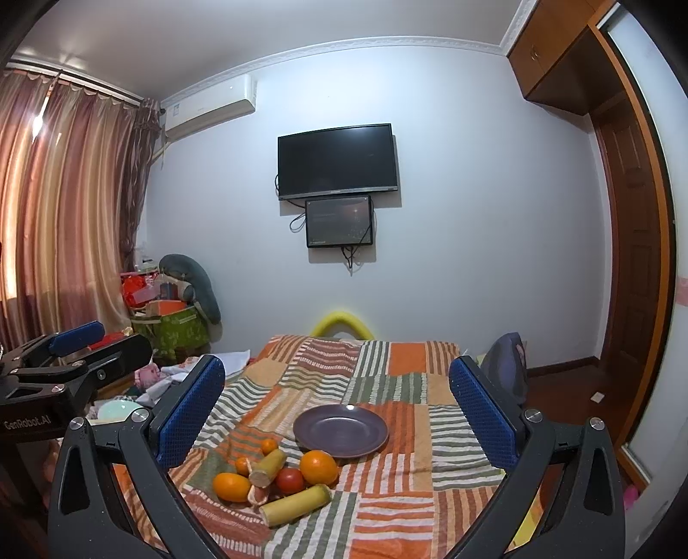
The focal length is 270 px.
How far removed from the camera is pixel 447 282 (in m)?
1.523

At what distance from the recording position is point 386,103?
143.0 centimetres

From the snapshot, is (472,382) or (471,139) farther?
(471,139)

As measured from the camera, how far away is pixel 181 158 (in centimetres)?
175.6

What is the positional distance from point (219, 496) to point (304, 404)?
0.340 meters

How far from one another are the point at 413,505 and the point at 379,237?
56.14 inches

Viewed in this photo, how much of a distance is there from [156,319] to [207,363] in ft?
5.651

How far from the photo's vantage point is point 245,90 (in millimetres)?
1449

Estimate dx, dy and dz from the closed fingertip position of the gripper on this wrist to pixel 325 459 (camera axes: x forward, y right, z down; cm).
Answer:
(23.6, -1.8, 24.5)

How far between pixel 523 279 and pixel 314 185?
57.69 inches

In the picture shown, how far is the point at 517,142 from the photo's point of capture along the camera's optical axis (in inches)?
50.81

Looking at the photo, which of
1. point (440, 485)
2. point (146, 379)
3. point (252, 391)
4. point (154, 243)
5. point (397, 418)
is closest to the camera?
point (440, 485)

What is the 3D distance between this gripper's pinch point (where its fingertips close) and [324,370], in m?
0.688

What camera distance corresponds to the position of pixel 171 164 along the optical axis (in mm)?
1778

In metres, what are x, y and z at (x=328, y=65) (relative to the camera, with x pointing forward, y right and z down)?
(1.447, -0.054, -1.601)

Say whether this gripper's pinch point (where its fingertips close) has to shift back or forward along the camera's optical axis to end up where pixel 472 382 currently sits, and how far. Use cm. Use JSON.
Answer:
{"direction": "back", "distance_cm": 3.8}

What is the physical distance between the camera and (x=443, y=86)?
4.362 ft

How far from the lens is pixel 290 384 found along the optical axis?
2.315 feet

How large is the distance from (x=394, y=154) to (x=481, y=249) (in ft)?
2.553

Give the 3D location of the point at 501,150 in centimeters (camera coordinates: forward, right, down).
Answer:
(133.0, 107.7, -87.8)

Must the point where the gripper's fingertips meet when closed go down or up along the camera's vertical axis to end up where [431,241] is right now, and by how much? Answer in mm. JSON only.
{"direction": "up", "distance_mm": 301}

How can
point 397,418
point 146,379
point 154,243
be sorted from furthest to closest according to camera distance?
point 154,243
point 146,379
point 397,418

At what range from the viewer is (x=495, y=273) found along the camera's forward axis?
1.456 metres

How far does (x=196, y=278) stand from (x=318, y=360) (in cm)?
127.4

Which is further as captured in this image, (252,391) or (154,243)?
(154,243)

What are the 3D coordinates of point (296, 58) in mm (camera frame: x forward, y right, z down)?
(1475, -304, -1738)
